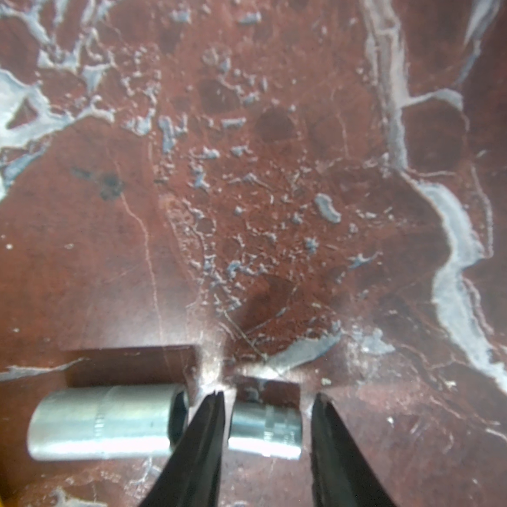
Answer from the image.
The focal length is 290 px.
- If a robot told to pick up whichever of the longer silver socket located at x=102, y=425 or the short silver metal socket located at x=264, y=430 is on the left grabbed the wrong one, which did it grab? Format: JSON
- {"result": "the short silver metal socket"}
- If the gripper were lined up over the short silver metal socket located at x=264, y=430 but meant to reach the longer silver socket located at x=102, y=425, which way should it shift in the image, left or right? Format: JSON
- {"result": "left"}
